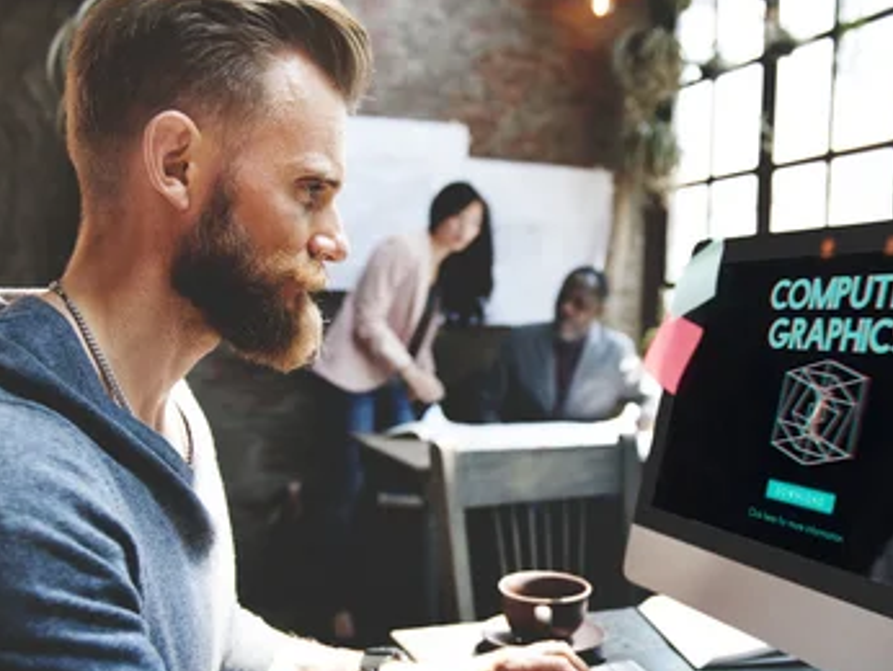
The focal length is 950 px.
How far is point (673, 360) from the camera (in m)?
1.256
